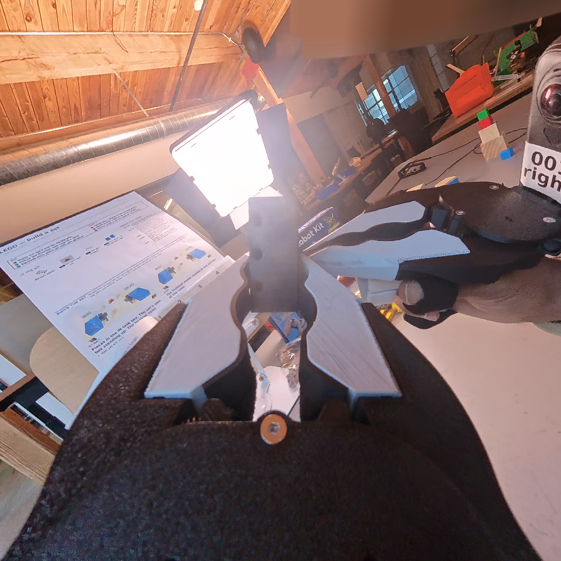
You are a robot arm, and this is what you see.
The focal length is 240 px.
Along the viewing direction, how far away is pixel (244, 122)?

About 21.0 inches

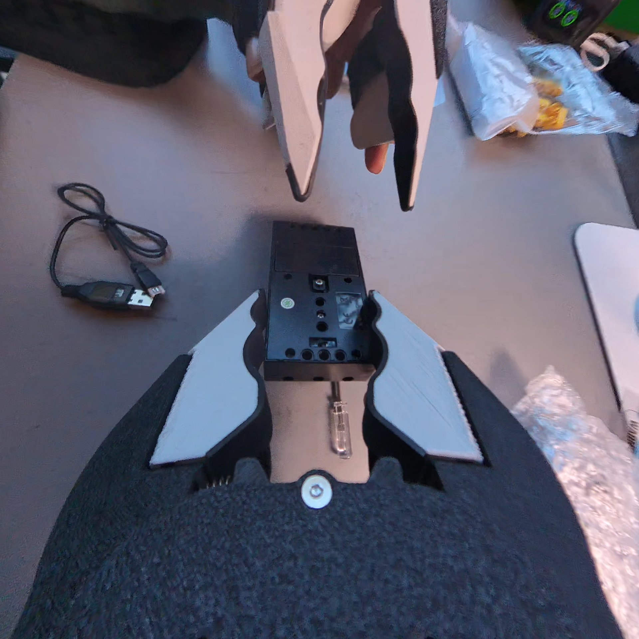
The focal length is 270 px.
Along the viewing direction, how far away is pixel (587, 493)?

About 6.0 inches

